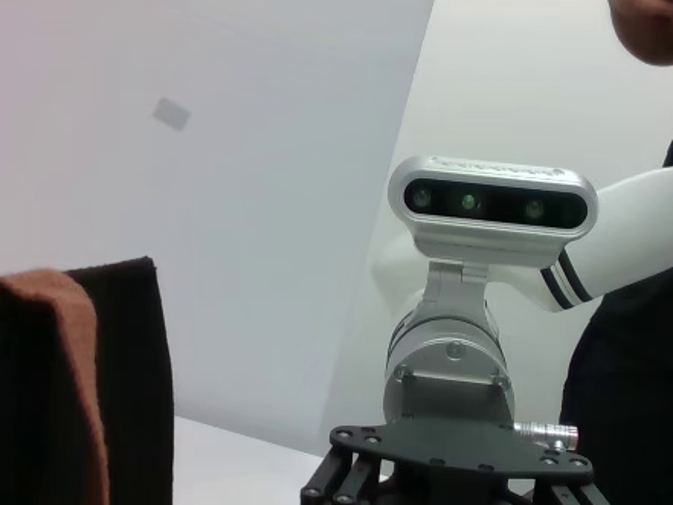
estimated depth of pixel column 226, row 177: 86.1cm
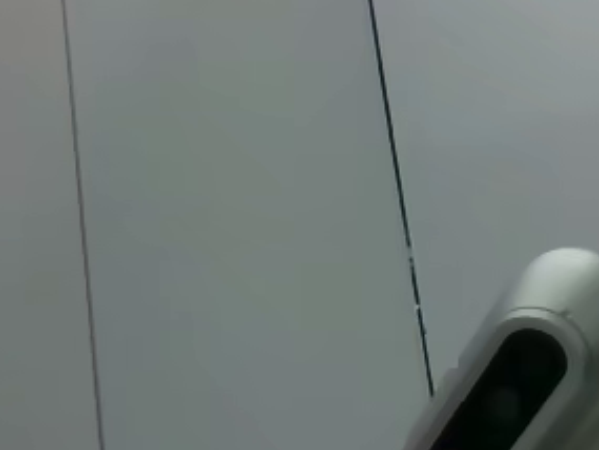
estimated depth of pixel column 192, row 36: 87.5cm
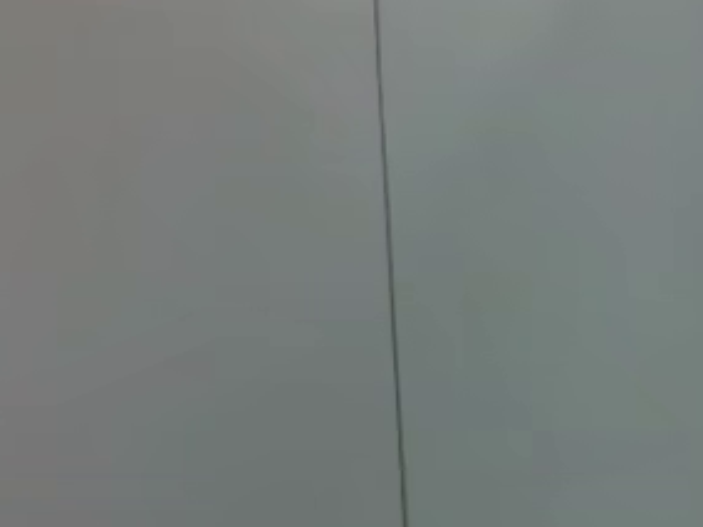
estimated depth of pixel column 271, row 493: 65.9cm
